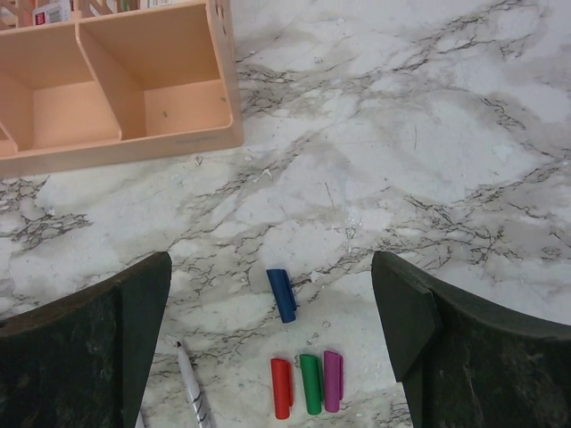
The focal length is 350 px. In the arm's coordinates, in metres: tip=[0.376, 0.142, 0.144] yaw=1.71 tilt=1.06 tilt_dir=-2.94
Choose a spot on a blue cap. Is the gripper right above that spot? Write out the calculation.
Blue cap: at (278, 278)
Going straight down, the gripper lands at: (291, 268)
Error right in the image ≈ -0.009 m
Error up in the image ≈ -0.008 m
Image right, in the arm's axes = (cos(yaw), sin(yaw)) = (cos(1.71), sin(1.71)) = (-0.139, 0.990)
Image up, in the arm's axes = (-sin(yaw), cos(yaw)) = (-0.990, -0.139)
Move = error right · image right + error up · image up = -0.009 · (-0.139, 0.990) + (-0.008) · (-0.990, -0.139) = (0.009, -0.008) m
New position = tip + move = (0.376, 0.142) + (0.009, -0.008) = (0.385, 0.134) m
Length of the move = √(0.009² + (-0.008)²) = 0.012 m
Lined up (within 0.02 m)? 0.012 < 0.02, so yes
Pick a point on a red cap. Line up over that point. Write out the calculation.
Red cap: at (282, 382)
Going straight down, the gripper lands at: (291, 268)
Error right in the image ≈ -0.008 m
Error up in the image ≈ -0.084 m
Image right, in the arm's axes = (cos(yaw), sin(yaw)) = (cos(1.71), sin(1.71)) = (-0.139, 0.990)
Image up, in the arm's axes = (-sin(yaw), cos(yaw)) = (-0.990, -0.139)
Move = error right · image right + error up · image up = -0.008 · (-0.139, 0.990) + (-0.084) · (-0.990, -0.139) = (0.084, 0.004) m
New position = tip + move = (0.376, 0.142) + (0.084, 0.004) = (0.460, 0.146) m
Length of the move = √(0.084² + 0.004²) = 0.084 m
Lined up to begin with (within 0.02 m)? 0.084 ≥ 0.02, so no
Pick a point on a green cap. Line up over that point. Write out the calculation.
Green cap: at (312, 372)
Going straight down, the gripper lands at: (291, 268)
Error right in the image ≈ 0.015 m
Error up in the image ≈ -0.075 m
Image right, in the arm's axes = (cos(yaw), sin(yaw)) = (cos(1.71), sin(1.71)) = (-0.139, 0.990)
Image up, in the arm's axes = (-sin(yaw), cos(yaw)) = (-0.990, -0.139)
Move = error right · image right + error up · image up = 0.015 · (-0.139, 0.990) + (-0.075) · (-0.990, -0.139) = (0.072, 0.025) m
New position = tip + move = (0.376, 0.142) + (0.072, 0.025) = (0.448, 0.167) m
Length of the move = √(0.072² + 0.025²) = 0.076 m
Lined up to begin with (within 0.02 m)? 0.076 ≥ 0.02, so no
